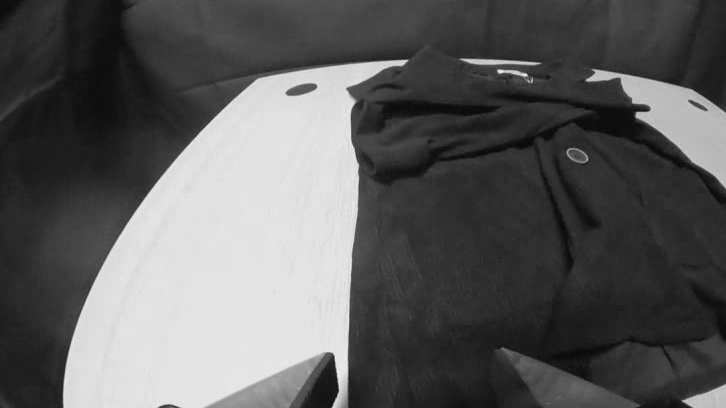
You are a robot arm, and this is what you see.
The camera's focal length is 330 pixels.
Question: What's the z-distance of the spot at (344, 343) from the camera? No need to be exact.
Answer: 16 cm.

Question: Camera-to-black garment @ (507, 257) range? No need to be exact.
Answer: 17 cm.

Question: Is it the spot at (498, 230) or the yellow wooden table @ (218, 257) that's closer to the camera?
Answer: The spot at (498, 230).

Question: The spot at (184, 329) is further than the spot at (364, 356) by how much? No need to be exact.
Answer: 3 cm.

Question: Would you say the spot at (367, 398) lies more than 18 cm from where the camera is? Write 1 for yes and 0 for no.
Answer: 0

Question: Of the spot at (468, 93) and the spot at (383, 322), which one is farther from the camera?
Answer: The spot at (468, 93).

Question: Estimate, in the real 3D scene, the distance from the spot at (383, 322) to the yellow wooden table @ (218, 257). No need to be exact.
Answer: 14 cm.

